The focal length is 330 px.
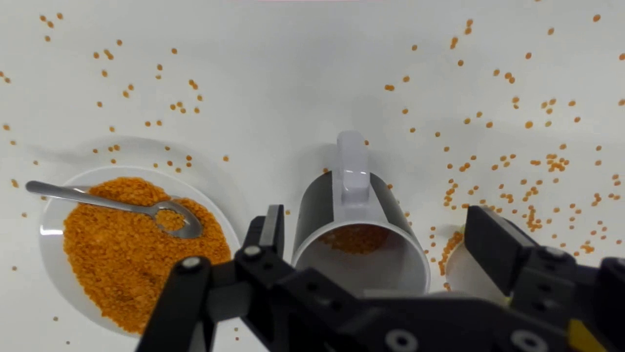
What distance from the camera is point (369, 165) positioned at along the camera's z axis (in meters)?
0.283

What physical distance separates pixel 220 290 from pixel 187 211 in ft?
0.670

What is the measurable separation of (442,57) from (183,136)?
21.5 centimetres

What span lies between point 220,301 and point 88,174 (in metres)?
0.237

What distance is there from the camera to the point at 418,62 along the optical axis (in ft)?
0.834

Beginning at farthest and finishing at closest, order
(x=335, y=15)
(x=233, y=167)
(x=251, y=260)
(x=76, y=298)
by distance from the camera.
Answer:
1. (x=76, y=298)
2. (x=233, y=167)
3. (x=335, y=15)
4. (x=251, y=260)

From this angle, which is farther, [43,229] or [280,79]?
[43,229]

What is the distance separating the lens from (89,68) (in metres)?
0.265

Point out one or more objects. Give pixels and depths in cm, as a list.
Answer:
- black mug (361,210): 20.3 cm
- plate (56,263): 31.6 cm

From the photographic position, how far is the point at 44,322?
35.6 cm

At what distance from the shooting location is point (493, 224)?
0.137 m

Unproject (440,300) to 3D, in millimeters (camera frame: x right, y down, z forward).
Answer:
(34, 32, 87)

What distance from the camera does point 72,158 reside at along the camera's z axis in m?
0.291

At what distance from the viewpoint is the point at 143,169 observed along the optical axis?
0.901 ft

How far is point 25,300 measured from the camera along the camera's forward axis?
34.7cm

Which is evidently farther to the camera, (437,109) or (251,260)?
(437,109)

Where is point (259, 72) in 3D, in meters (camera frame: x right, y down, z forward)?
(-0.038, -0.080, 0.261)

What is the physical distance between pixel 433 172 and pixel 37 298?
411 mm
